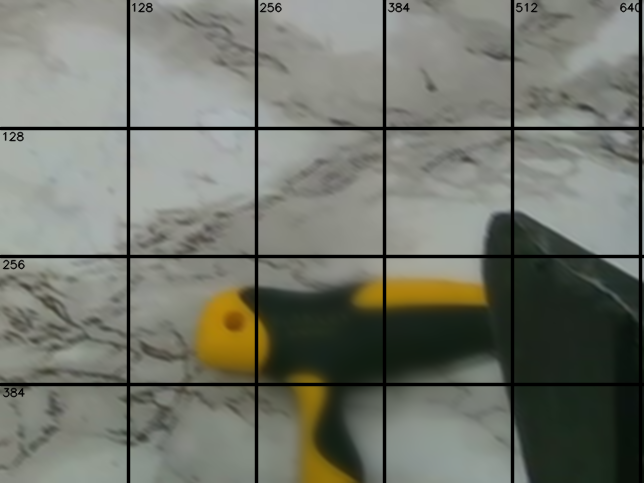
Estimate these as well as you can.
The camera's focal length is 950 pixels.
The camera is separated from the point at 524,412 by 5.4 in.
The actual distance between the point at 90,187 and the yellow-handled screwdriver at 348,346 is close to 3.4 in.
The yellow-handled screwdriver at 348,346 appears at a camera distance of 8.8 in.
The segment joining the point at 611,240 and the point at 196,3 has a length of 5.5 in.
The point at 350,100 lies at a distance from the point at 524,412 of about 6.0 in.
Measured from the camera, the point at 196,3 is 11.4 in away.
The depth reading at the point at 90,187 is 10.0 in.
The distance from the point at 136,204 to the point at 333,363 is 2.8 in.
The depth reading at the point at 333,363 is 8.7 in.
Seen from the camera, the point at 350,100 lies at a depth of 10.8 in.
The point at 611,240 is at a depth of 10.1 in.
